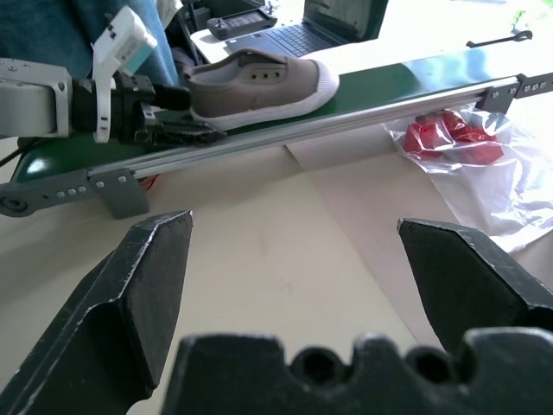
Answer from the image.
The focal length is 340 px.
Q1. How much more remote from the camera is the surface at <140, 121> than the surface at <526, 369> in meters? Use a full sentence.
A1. Taking the surface at <526, 369> as the reference, the surface at <140, 121> is farther away by 0.260m.

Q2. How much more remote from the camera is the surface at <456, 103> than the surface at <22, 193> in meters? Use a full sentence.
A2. Taking the surface at <22, 193> as the reference, the surface at <456, 103> is farther away by 0.065m.

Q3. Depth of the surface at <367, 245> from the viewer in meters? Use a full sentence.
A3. The range from the camera to the surface at <367, 245> is 0.333m.

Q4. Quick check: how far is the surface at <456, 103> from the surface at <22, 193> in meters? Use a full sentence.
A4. distance from the surface at <456, 103> to the surface at <22, 193> is roughly 0.448m

